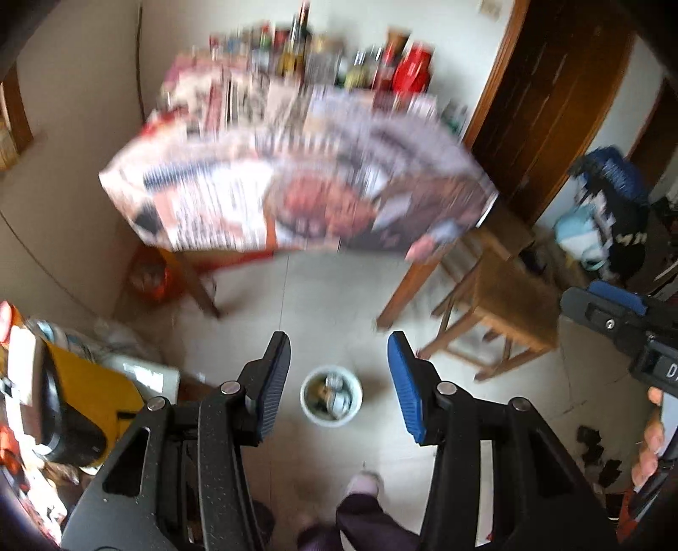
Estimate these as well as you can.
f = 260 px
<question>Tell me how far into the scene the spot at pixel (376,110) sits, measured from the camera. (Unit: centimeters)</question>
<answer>56.3 centimeters</answer>
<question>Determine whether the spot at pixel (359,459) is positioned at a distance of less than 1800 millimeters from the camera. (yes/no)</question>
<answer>yes</answer>
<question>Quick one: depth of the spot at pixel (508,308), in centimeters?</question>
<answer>62.2 centimeters</answer>
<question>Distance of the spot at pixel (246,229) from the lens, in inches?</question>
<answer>19.1 inches</answer>
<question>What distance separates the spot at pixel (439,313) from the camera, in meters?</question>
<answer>1.050 meters</answer>
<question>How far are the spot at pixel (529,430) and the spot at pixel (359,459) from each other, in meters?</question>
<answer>0.914 meters</answer>
